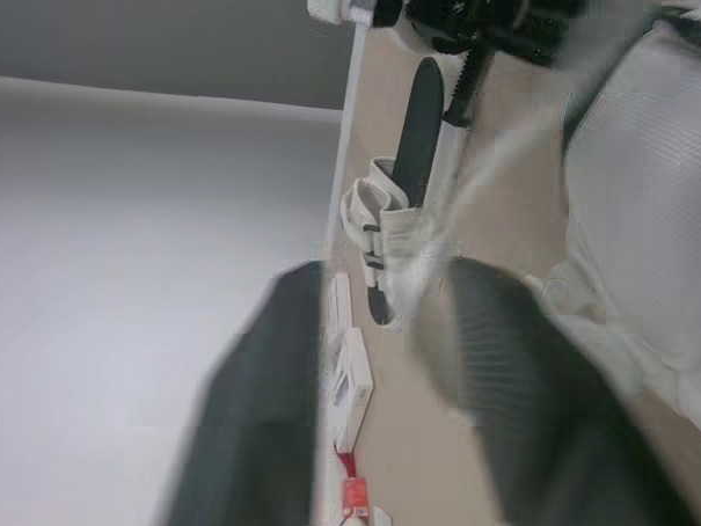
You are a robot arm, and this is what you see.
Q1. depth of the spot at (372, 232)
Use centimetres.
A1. ~40.5 cm

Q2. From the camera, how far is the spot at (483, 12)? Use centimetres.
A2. ~18.2 cm

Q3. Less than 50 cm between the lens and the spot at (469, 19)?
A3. yes

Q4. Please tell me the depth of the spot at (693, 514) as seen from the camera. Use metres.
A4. ~0.055 m

